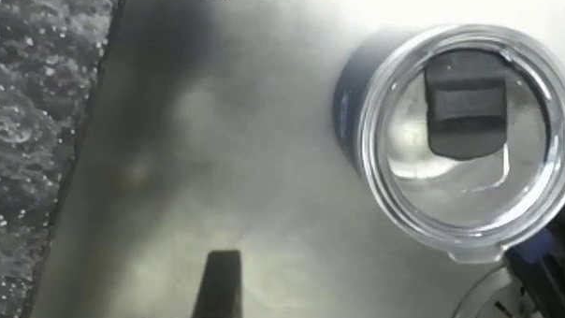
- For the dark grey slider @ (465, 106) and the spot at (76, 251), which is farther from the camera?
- I'd go with the spot at (76, 251).
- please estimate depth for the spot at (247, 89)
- Maybe 36.7 cm.
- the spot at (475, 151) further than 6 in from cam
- Yes.
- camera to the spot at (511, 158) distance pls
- I'd estimate 27.4 cm.
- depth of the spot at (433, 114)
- The depth is 26.7 cm.
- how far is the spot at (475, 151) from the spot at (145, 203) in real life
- They're about 18.7 cm apart.
